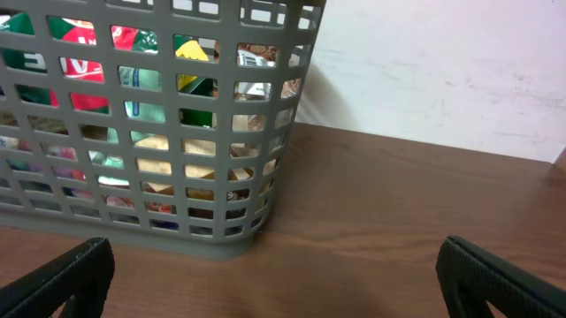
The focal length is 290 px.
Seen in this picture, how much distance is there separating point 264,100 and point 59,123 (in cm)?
15.0

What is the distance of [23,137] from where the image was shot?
0.208 metres

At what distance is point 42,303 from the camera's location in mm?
64

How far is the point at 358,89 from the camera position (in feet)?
1.902

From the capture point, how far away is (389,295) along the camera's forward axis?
286 mm

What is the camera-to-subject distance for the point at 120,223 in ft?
0.862

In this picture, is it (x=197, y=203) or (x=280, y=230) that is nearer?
(x=197, y=203)

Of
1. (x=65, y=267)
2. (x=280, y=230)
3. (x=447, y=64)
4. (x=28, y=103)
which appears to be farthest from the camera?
(x=447, y=64)

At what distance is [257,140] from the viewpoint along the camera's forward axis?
206mm

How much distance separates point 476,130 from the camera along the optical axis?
59.5cm

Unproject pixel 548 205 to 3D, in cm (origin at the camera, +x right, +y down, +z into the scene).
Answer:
(44.0, 7.8, 46.6)

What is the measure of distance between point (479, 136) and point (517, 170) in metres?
0.095

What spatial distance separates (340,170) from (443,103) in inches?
11.00

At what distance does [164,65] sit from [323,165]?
35.3 centimetres

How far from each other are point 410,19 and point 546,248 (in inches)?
15.95

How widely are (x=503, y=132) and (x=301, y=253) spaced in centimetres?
54.4

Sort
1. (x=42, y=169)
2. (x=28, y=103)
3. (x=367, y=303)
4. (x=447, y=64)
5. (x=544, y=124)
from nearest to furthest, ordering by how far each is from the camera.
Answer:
1. (x=28, y=103)
2. (x=42, y=169)
3. (x=367, y=303)
4. (x=447, y=64)
5. (x=544, y=124)

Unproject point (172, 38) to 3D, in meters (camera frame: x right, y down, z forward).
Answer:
(-0.061, -0.067, 0.161)

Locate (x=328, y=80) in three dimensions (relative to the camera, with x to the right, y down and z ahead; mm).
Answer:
(97, -155, 577)

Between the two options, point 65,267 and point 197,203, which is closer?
point 65,267

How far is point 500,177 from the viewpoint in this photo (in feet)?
1.731

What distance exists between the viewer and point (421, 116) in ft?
1.948

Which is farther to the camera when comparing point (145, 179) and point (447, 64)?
point (447, 64)
